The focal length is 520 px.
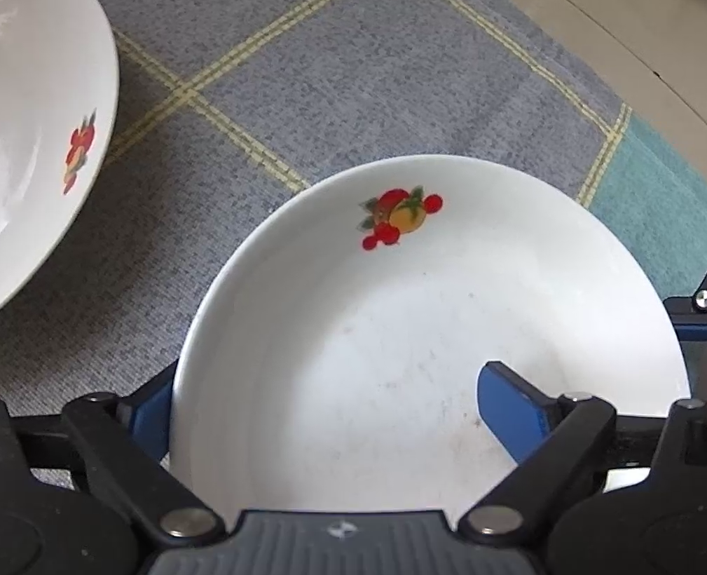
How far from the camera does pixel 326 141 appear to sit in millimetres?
198

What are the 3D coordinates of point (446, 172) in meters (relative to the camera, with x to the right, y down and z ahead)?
(0.030, -0.037, 0.163)

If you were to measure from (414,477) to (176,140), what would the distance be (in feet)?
0.474

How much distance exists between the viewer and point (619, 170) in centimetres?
23.9

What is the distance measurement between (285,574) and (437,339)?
12.2 centimetres

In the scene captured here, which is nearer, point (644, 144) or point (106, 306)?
point (106, 306)

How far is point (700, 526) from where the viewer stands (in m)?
0.054

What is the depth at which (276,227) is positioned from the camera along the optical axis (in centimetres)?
14.2

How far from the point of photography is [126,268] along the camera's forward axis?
0.537 ft

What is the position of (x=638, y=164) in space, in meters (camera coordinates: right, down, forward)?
(0.153, -0.063, 0.244)

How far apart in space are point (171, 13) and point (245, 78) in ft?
0.170

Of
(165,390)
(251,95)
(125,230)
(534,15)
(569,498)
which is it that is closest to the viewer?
(569,498)

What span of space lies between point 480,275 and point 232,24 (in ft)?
0.494

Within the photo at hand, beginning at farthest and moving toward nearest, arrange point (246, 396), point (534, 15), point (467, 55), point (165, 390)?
point (534, 15) > point (467, 55) > point (246, 396) > point (165, 390)

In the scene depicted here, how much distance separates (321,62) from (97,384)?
0.157 metres

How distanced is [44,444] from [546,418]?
0.107 meters

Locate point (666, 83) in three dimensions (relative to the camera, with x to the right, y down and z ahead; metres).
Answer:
(0.210, -0.131, 0.284)

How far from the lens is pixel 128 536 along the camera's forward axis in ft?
0.190

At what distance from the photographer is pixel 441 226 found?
0.564 feet

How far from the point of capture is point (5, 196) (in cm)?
15.4

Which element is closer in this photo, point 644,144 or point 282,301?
point 282,301

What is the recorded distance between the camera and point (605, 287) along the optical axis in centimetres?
17.3
